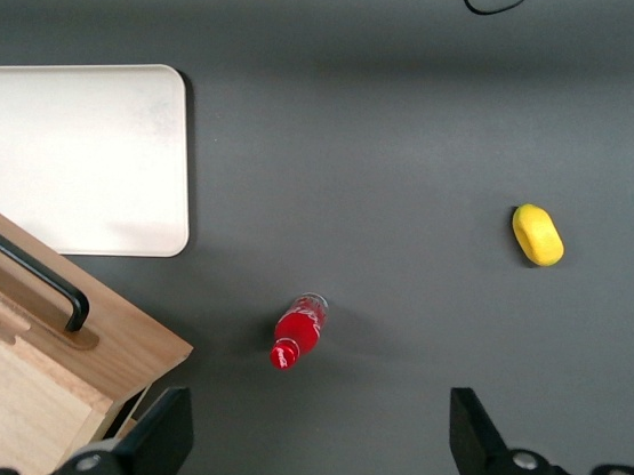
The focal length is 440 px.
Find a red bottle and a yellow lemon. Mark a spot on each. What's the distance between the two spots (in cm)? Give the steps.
Red bottle: at (298, 328), depth ≈ 50.8 cm
Yellow lemon: at (535, 228), depth ≈ 55.7 cm
Gap in the image plane ≈ 31.7 cm
Depth gap = 55.7 - 50.8 = 4.9 cm
Distance = √(gap in the image plane² + depth gap²) = √(31.7² + 4.9²) = 32.1 cm
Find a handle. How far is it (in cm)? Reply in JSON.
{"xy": [80, 305], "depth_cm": 37.3}
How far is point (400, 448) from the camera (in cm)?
65.8
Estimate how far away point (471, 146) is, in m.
0.601
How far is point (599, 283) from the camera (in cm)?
61.1
